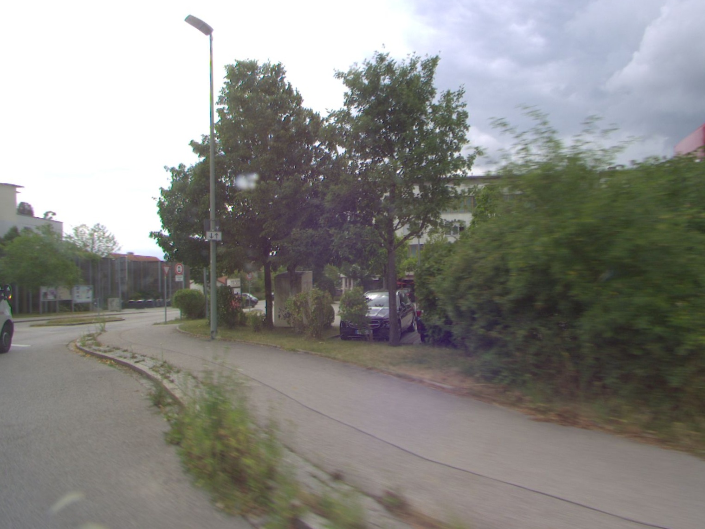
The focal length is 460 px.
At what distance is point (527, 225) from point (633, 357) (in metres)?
1.67

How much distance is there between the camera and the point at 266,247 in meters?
16.8

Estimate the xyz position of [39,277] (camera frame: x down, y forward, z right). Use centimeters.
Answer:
(90, 3257, -2227)

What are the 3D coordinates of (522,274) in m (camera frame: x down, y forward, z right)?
(0.10, 4.72, 1.77)

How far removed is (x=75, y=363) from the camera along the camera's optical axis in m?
9.37

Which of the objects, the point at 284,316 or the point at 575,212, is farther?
the point at 284,316

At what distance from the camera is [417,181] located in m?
11.2

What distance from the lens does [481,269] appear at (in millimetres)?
5489

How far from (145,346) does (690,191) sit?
36.3ft

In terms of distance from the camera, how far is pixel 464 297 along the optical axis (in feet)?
19.5

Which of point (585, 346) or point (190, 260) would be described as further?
point (190, 260)

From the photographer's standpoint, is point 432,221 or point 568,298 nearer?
point 568,298

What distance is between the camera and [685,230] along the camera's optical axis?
157 inches

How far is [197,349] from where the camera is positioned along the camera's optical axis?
33.2 feet

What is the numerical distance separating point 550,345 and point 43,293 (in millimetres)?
37003

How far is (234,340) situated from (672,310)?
9791 mm

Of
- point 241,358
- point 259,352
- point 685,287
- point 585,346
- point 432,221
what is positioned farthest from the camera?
point 432,221

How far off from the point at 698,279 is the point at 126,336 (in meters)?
14.0

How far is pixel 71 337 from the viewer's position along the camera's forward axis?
15.2 m

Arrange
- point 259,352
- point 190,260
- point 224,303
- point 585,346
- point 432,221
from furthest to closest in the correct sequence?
1. point 190,260
2. point 224,303
3. point 432,221
4. point 259,352
5. point 585,346

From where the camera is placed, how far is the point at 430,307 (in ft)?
33.0

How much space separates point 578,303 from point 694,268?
1194mm

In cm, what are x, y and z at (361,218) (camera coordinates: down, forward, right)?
(-126, 1306, 26)
